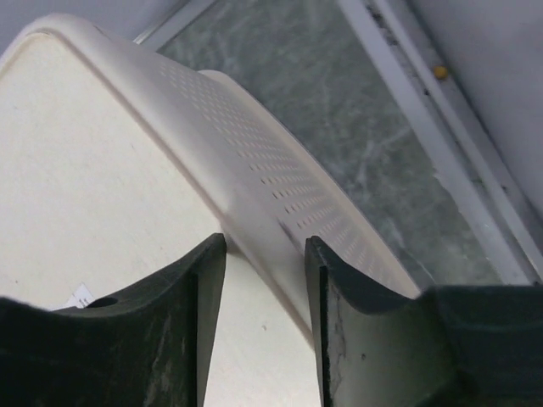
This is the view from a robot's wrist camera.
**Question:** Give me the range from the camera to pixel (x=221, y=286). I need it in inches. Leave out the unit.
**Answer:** 5.4

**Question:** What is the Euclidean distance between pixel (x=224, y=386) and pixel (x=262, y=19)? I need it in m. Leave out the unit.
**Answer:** 0.330

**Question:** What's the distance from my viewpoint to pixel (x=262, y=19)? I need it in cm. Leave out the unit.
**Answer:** 34.0

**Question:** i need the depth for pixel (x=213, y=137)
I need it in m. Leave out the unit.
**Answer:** 0.160

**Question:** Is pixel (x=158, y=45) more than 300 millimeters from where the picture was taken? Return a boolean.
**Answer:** true

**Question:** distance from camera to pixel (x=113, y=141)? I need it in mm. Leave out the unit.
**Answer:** 157

